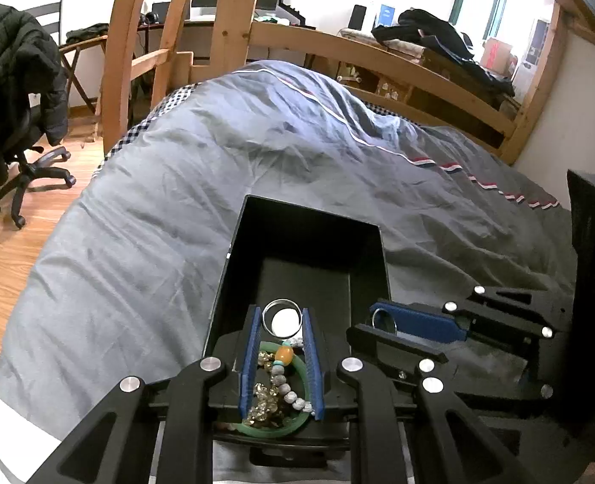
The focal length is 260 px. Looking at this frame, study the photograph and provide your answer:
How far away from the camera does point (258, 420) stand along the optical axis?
14.2 centimetres

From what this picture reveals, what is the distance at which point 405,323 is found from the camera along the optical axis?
137mm

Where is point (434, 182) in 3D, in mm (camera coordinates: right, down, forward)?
(248, -109, 422)

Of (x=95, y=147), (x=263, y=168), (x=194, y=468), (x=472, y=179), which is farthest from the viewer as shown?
(x=95, y=147)

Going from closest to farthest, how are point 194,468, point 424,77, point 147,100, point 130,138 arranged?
1. point 194,468
2. point 130,138
3. point 424,77
4. point 147,100

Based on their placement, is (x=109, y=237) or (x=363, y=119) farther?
(x=363, y=119)

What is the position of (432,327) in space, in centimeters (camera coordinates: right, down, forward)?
(7.4, 4.6, 12.5)

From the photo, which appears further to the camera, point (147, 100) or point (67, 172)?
point (147, 100)

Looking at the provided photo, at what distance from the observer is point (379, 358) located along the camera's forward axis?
0.352 feet

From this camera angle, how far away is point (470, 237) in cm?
33.1

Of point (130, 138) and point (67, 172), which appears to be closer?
point (130, 138)

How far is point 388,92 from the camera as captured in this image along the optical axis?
2.956ft

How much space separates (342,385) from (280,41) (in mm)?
741

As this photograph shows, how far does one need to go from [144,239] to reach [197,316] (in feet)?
0.245

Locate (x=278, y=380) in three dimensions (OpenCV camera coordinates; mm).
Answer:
(-12, 94, 161)

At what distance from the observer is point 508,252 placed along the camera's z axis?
0.348m

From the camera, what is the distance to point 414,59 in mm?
693

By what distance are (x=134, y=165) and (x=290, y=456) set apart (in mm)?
278

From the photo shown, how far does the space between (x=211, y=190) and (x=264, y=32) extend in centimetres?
57.0

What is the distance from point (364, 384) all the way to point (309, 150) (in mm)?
278

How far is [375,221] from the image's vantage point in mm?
277

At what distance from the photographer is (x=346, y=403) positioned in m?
0.065

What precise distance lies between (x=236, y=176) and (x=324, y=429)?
0.247 m
